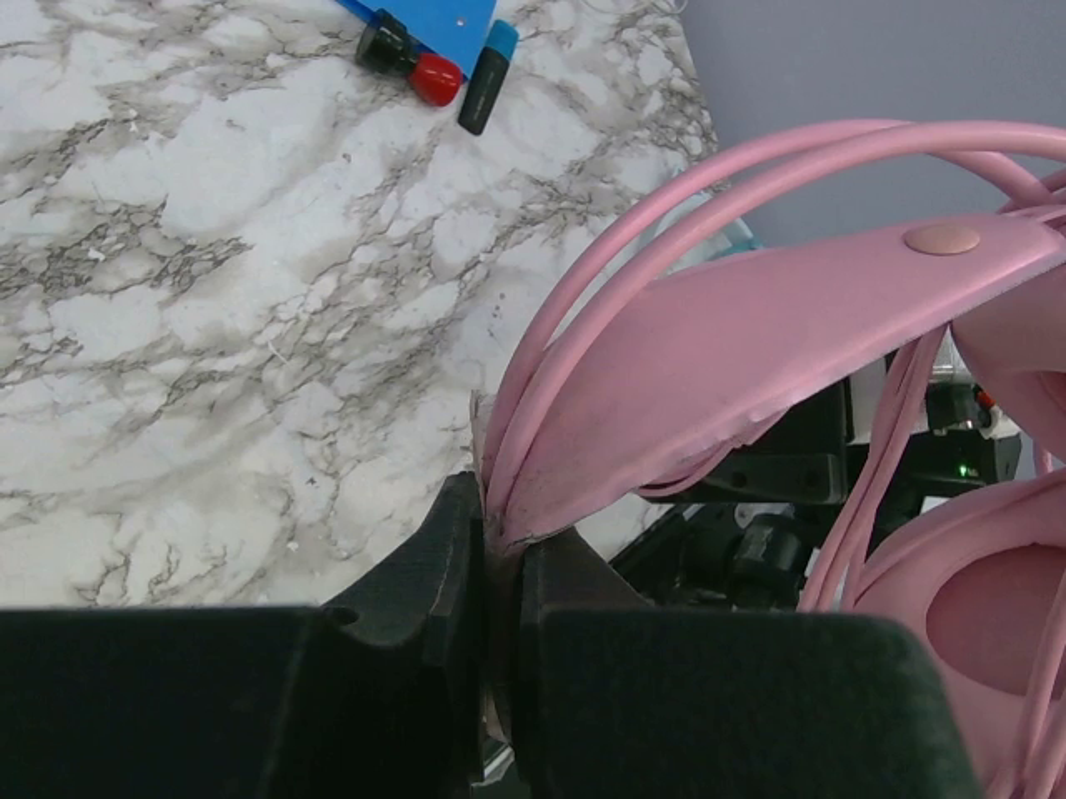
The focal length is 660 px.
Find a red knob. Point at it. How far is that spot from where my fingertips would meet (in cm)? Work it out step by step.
Where the fingertips would meet: pixel (509, 490), depth ≈ 14.9 cm
Red knob: pixel (435, 79), depth ≈ 50.8 cm
Ahead = object depth - fingertip depth = 50.8 - 14.9 = 35.9 cm
Right of the fingertips ≈ -7.4 cm
Down from the fingertips ≈ -27.6 cm
Distance = sqrt(ahead^2 + right^2 + down^2) = sqrt(35.9^2 + (-7.4)^2 + (-27.6)^2) = 45.9 cm
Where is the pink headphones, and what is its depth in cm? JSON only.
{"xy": [642, 395], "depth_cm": 10.9}
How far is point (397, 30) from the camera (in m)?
0.480
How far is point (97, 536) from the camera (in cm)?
38.9
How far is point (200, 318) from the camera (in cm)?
42.9
